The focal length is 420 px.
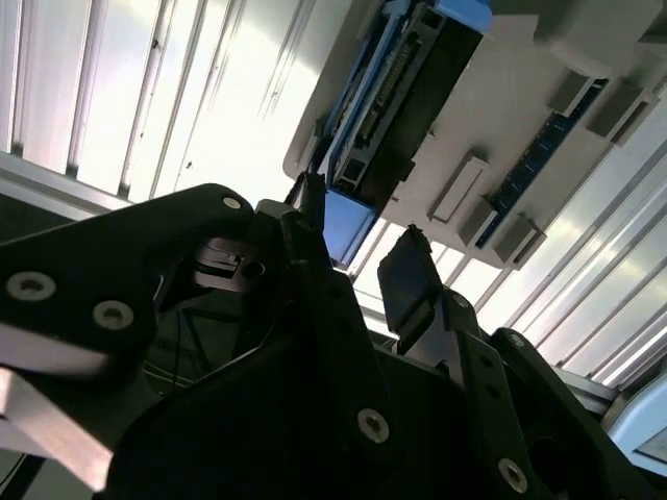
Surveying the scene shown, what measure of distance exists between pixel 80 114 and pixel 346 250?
24.7 cm

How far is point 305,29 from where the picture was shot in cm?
26.7

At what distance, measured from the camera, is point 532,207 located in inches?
12.72

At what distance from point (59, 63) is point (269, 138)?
5.83 inches

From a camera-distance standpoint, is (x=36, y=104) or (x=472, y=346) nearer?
(x=472, y=346)

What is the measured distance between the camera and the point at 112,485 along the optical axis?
0.169ft

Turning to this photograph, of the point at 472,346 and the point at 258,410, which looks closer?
the point at 258,410

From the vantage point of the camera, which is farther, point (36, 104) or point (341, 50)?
point (36, 104)

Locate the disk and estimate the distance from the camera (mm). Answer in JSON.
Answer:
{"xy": [401, 93], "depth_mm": 140}

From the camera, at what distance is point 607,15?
13.5 centimetres

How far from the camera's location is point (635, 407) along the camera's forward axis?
0.40m

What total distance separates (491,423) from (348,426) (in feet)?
0.10

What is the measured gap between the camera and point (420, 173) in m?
0.31

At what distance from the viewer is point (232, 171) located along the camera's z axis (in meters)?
0.32

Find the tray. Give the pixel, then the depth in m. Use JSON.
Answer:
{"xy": [511, 115], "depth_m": 0.286}

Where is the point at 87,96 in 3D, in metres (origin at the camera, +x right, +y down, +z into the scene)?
(-0.172, -0.107, 0.289)

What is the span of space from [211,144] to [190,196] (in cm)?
22.4

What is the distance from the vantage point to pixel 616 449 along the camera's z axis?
0.290ft

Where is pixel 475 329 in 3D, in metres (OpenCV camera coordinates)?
(0.039, 0.022, 0.112)
